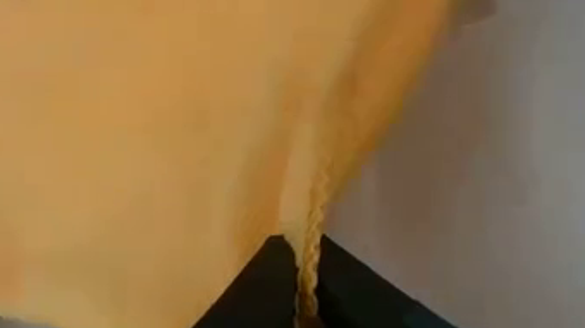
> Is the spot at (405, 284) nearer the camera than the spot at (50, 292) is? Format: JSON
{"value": true}
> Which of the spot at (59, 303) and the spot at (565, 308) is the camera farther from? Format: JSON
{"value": "spot at (59, 303)"}
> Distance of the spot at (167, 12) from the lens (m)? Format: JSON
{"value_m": 0.194}
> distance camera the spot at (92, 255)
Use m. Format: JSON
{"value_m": 0.181}
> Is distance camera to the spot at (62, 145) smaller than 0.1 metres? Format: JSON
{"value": false}
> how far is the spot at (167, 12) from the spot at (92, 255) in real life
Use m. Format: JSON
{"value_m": 0.088}
